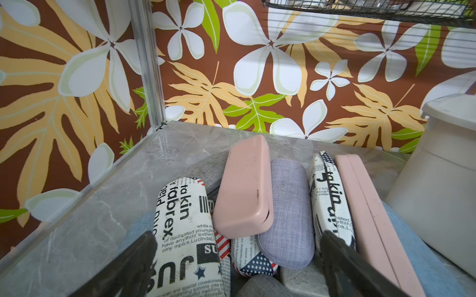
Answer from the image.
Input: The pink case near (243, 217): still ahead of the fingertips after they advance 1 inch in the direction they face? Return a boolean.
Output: True
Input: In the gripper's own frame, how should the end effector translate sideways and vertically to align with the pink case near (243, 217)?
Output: Right by 0.7 cm, then down by 5.4 cm
